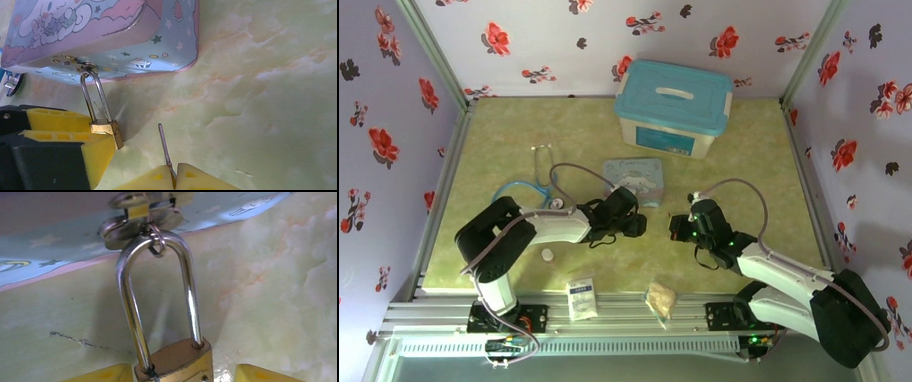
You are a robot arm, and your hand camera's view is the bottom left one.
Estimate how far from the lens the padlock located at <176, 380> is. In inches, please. 3.3 inches
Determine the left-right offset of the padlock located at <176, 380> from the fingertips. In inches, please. 0.1 inches left
